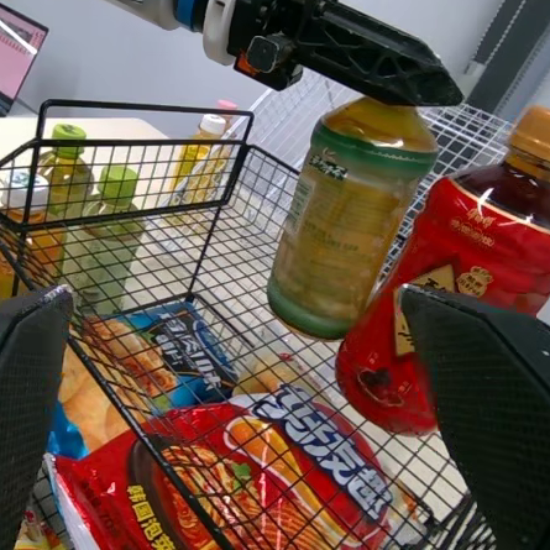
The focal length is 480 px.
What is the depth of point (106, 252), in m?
0.402
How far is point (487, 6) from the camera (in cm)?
71.0
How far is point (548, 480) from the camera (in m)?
0.061
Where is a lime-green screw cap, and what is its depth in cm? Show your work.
Location: (116, 179)
Edges: (99, 182), (136, 182)
Span in pixels = 136 - 99 = 37 px
True span: about 3.0 cm
Distance = focal length * true span / span in pixels = 480 * 3.0 / 37 = 38.9 cm
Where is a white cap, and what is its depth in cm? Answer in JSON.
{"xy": [213, 124], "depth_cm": 60.5}
